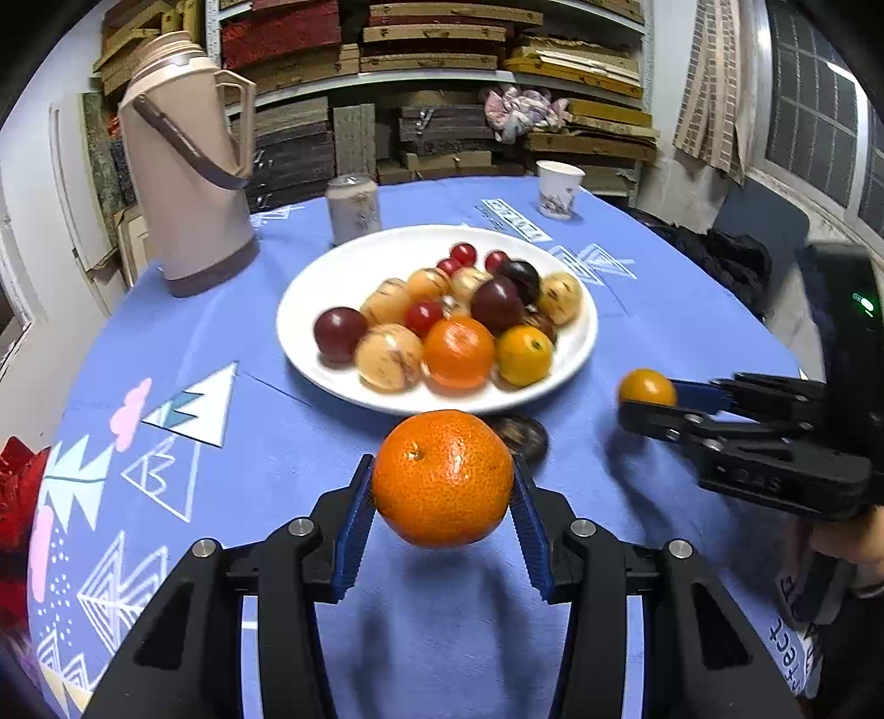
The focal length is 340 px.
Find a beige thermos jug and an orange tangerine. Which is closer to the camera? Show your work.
Beige thermos jug: pixel (187, 166), depth ≈ 25.1 cm
Orange tangerine: pixel (442, 479), depth ≈ 9.4 cm
Depths: 9.4 < 25.1
Closer to the camera: orange tangerine
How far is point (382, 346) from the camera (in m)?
0.206
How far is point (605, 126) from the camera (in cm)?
104.6
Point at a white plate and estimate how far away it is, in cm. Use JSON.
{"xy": [309, 288], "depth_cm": 28.3}
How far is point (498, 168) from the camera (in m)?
1.246
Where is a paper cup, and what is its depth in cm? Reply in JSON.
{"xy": [558, 188], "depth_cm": 43.5}
